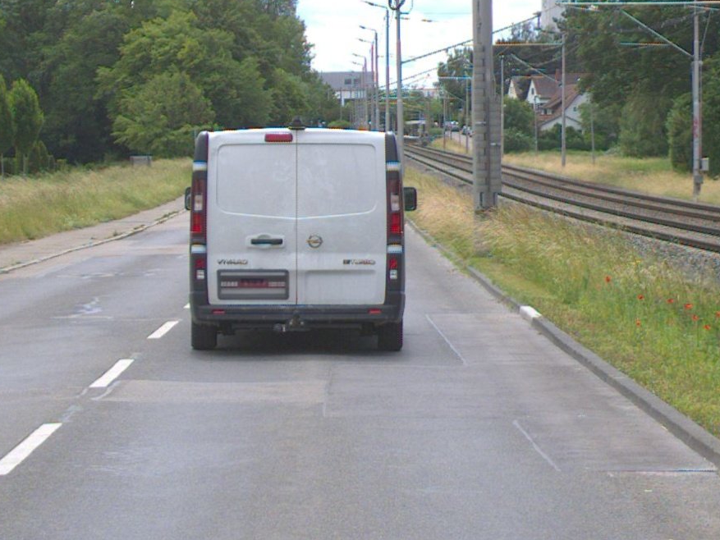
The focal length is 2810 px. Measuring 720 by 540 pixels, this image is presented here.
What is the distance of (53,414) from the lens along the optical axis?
18320 mm

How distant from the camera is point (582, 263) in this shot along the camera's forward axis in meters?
33.6

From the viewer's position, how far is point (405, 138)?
23.2 metres

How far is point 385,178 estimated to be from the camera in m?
23.1

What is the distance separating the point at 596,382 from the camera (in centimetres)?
2091

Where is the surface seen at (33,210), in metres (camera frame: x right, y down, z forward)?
(-7.59, -1.36, 65.23)

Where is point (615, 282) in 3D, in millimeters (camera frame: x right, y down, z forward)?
(2833, 142, 31161)

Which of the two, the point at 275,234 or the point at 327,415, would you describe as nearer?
the point at 327,415

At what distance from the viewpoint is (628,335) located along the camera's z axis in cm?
2563

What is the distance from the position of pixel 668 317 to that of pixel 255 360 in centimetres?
460

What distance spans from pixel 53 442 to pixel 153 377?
16.8ft

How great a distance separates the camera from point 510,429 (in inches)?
681

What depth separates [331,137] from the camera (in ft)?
75.8

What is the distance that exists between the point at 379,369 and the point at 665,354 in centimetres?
233

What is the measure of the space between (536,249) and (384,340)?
14.9 m

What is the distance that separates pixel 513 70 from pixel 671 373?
26.1 meters

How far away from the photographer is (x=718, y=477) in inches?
568

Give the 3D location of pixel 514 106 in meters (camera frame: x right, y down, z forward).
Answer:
(2.55, -2.69, 46.46)

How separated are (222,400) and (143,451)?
333 centimetres
